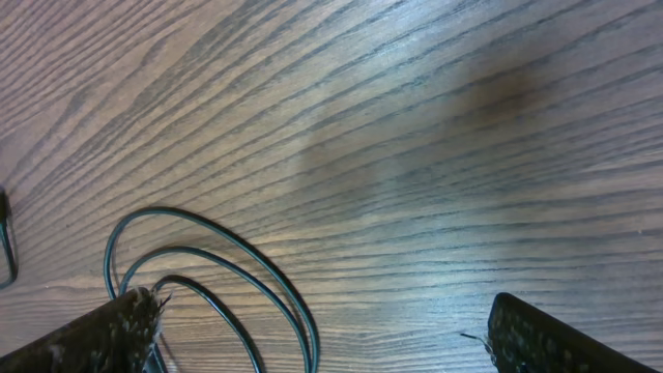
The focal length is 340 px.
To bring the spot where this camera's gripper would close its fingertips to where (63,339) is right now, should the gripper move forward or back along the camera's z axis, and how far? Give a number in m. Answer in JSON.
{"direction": "back", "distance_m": 0.032}

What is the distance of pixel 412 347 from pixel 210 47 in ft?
0.635

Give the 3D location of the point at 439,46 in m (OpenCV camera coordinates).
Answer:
(0.044, -0.055, 0.132)

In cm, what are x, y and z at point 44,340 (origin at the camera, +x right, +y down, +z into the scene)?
(-5.3, 2.9, 6.2)

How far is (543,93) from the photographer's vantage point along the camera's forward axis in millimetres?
126

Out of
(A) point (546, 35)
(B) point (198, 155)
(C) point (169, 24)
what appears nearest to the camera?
(A) point (546, 35)

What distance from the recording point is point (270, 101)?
0.540 ft

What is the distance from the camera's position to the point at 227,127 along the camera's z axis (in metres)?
0.178

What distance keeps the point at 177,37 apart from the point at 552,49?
0.547ft

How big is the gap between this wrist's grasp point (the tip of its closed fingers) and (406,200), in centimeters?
8.0

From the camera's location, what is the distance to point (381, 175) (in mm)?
159

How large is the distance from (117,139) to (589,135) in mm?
245

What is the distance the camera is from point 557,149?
0.429ft

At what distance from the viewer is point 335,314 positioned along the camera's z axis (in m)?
0.200

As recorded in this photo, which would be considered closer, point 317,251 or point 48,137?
point 317,251

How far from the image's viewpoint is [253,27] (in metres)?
0.154

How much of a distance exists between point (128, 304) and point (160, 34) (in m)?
0.145

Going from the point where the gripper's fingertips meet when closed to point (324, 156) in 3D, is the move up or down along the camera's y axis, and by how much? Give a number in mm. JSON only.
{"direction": "up", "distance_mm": 49}

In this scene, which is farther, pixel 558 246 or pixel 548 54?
pixel 558 246

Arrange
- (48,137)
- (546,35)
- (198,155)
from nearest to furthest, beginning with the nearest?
(546,35) < (198,155) < (48,137)

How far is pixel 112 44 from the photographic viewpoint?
184 mm

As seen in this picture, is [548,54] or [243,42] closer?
[548,54]

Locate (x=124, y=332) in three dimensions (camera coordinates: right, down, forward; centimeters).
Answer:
(-4.8, 3.5, 7.8)

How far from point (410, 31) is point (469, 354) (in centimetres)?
16.4

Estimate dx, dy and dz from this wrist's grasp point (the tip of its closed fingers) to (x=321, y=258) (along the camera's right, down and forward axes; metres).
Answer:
(-0.004, 0.006, 0.094)

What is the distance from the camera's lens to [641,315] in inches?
5.60

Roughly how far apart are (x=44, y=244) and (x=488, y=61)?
0.352m
